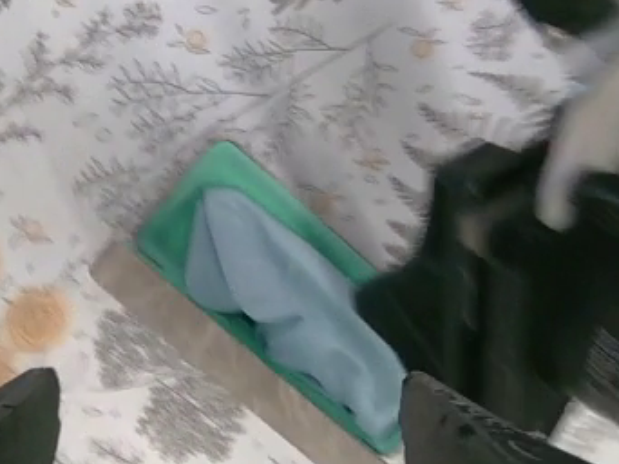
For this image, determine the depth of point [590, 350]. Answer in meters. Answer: about 0.19 m
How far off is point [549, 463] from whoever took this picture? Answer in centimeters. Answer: about 10 cm
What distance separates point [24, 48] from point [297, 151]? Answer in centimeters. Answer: about 14 cm
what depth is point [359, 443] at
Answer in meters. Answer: about 0.31 m
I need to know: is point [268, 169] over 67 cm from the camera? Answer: nope
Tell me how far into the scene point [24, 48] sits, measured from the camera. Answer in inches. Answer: about 13 in
